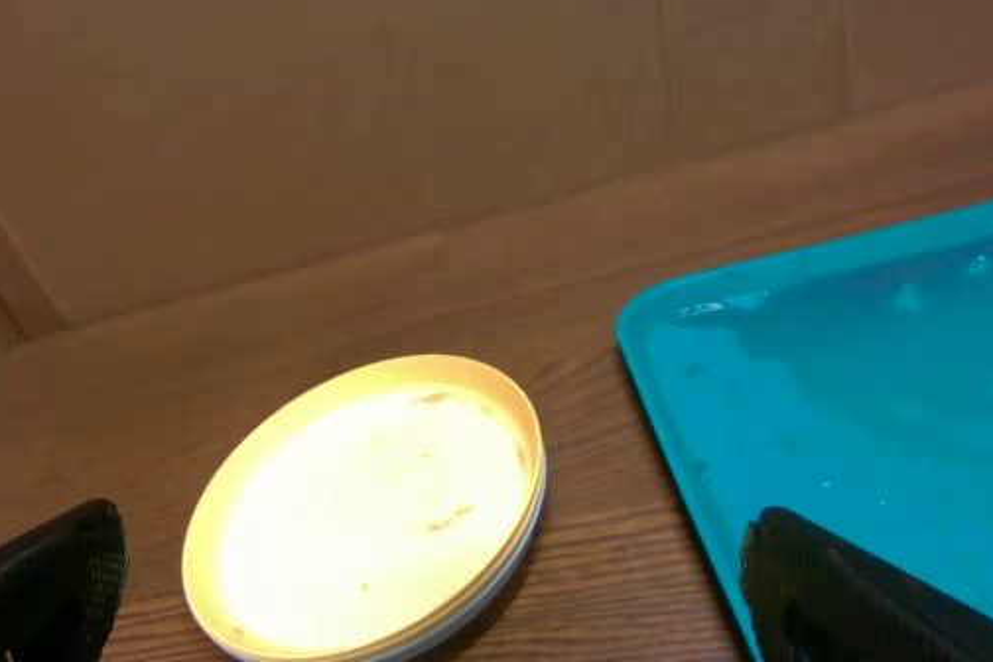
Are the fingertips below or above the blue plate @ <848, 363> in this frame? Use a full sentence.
The fingertips appear below the blue plate @ <848, 363> in the frame.

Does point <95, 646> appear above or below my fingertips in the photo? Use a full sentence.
Point <95, 646> appears below the fingertips in the photo.

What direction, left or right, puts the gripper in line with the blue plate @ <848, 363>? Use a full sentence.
In this image, the blue plate @ <848, 363> sits on the gripper's right.

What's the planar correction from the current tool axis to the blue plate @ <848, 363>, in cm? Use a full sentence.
To center the blue plate @ <848, 363> on the tool axis, the gripper moves 20.8 centimeters to the right and 9.3 centimeters down.

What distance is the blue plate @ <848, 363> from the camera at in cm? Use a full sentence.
Looking through the camera, the blue plate @ <848, 363> is about 32.0 centimeters away.

